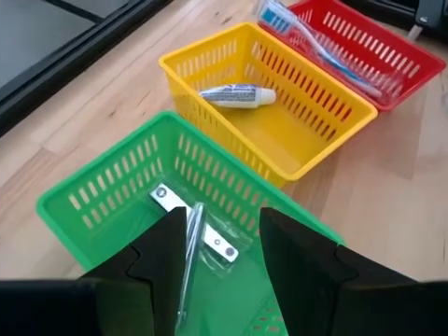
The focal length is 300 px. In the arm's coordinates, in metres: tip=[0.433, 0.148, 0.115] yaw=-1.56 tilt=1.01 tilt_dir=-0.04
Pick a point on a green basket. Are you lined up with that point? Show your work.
Green basket: pixel (116, 182)
Spot straight below the gripper: (199, 305)
Error right in the picture ≈ -0.061 m
Error up in the picture ≈ 0.073 m
Picture right, in the arm's axes = (cos(yaw), sin(yaw)) = (cos(-1.56), sin(-1.56)) = (0.011, -1.000)
Picture up, in the arm's axes = (-sin(yaw), cos(yaw)) = (1.000, 0.011)
Move = error right × picture right + error up × picture up = -0.061 × (0.011, -1.000) + 0.073 × (1.000, 0.011) = (0.072, 0.062) m
New position = tip + move = (0.433, 0.148) + (0.072, 0.062) = (0.505, 0.210) m
Distance to move = √(0.072² + 0.062²) = 0.095 m
Lined up (within 0.02 m)? 0.095 ≥ 0.02, so no
